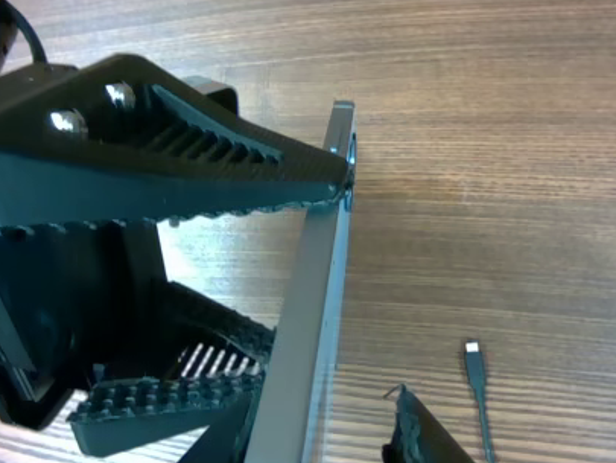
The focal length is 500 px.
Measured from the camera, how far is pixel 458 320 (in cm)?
34.5

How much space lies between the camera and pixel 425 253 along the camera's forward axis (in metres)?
0.354

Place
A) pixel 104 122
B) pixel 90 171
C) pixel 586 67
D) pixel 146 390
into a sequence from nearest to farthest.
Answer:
pixel 90 171
pixel 104 122
pixel 146 390
pixel 586 67

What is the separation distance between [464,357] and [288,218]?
0.163 metres

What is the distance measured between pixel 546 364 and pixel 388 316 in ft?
0.368

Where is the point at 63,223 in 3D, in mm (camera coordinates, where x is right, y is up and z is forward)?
(-55, 2, 113)

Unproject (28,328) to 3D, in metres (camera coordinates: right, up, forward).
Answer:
(-0.074, -0.026, 0.133)

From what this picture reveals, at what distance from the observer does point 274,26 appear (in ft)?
1.311

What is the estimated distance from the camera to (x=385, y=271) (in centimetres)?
35.9

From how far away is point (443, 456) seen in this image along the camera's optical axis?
6.8 cm

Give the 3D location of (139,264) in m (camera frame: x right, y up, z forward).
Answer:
(-0.061, -0.012, 0.180)

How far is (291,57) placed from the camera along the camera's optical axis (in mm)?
393

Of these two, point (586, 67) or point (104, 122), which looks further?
point (586, 67)

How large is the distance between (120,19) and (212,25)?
86 mm

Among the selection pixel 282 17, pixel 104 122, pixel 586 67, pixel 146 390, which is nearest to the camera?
pixel 104 122

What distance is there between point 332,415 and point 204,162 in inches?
11.08

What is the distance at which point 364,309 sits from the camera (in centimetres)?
35.9

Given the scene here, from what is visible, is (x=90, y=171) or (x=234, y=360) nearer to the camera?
(x=90, y=171)

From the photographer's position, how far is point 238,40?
1.331ft

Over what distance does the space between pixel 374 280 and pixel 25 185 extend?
0.919 ft

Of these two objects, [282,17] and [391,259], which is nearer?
[391,259]

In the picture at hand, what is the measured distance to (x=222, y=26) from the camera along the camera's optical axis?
41.0 cm

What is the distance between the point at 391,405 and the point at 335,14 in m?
0.301
